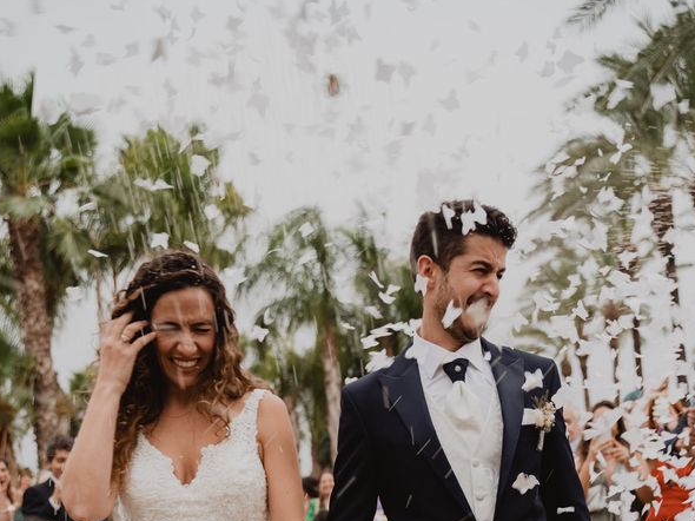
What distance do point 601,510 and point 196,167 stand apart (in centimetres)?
422

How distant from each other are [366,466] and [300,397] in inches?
1306

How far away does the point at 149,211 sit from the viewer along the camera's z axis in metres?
21.2

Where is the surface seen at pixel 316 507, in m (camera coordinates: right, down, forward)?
(-0.36, 2.87, 12.24)

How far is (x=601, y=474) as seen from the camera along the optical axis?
759 cm

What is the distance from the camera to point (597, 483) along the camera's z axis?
7769 mm

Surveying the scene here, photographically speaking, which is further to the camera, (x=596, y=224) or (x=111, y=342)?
(x=596, y=224)

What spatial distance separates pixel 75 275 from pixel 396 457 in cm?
1826

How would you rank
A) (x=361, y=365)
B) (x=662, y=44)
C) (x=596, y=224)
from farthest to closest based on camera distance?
(x=361, y=365)
(x=662, y=44)
(x=596, y=224)

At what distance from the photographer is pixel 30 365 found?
66.5 feet

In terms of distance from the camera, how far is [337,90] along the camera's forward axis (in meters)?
4.74

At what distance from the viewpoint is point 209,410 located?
3823mm

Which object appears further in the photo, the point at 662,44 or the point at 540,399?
the point at 662,44

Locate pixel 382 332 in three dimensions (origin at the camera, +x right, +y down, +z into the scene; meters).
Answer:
(0.16, 0.33, 4.77)

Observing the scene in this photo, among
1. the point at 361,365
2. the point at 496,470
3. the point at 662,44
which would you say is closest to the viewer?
the point at 496,470

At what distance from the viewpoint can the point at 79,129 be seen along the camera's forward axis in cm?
1976

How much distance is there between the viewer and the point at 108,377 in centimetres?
365

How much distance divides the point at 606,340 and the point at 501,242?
1.93m

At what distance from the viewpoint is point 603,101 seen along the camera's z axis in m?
13.7

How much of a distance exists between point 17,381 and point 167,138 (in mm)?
5641

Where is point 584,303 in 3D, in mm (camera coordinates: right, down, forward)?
(1411, 256, 6248)

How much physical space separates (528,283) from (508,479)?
1893cm

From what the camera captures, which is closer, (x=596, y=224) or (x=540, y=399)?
(x=540, y=399)
